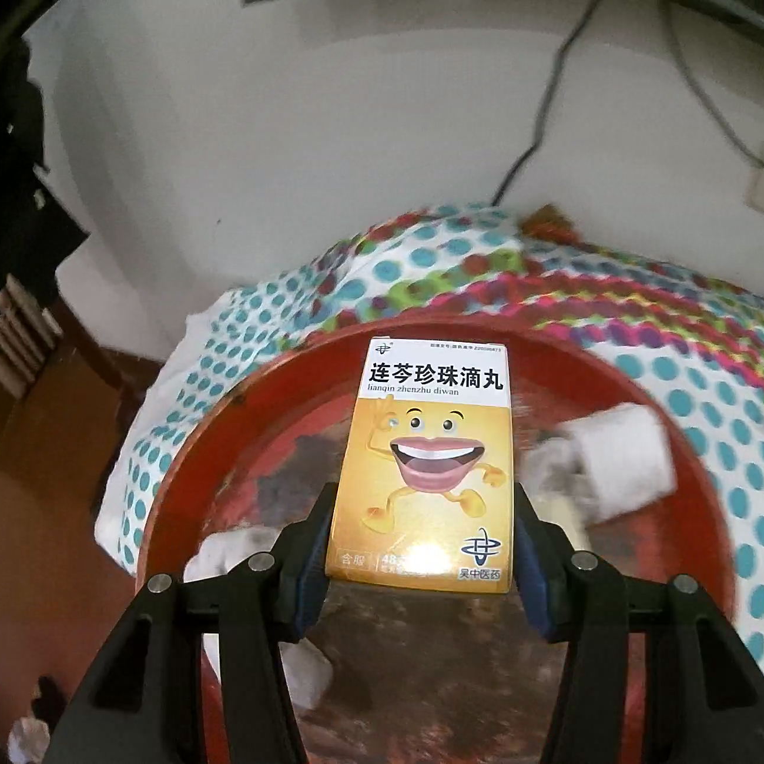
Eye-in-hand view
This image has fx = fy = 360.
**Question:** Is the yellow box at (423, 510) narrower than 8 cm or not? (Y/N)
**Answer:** Y

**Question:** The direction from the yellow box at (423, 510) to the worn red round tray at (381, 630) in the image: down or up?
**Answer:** down

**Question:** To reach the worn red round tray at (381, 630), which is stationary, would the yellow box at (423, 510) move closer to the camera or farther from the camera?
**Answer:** farther

